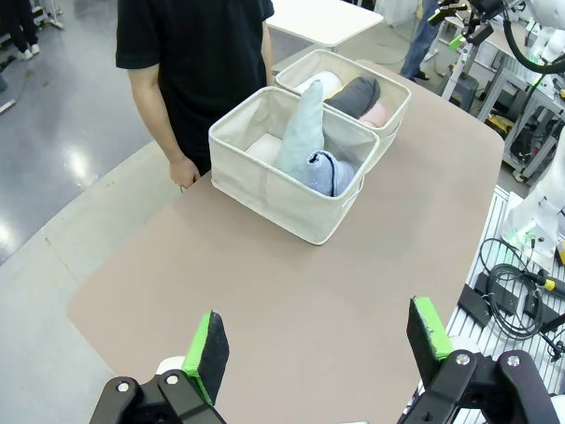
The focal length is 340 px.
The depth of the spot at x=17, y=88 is 225.8 centimetres.
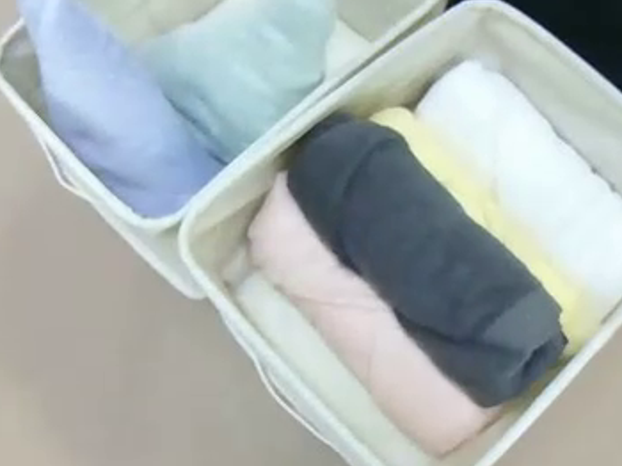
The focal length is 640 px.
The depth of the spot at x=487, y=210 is 43.5 centimetres.
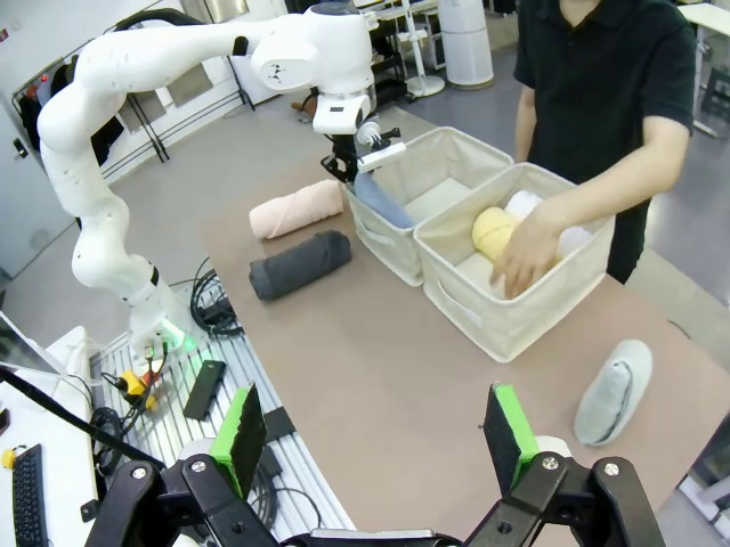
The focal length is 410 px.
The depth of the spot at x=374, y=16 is 265.2 centimetres.
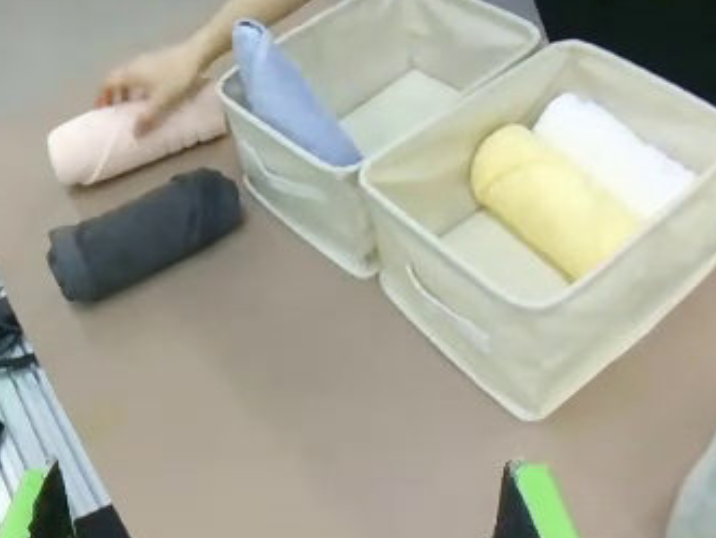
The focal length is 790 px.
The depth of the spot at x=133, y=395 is 71.6 centimetres.
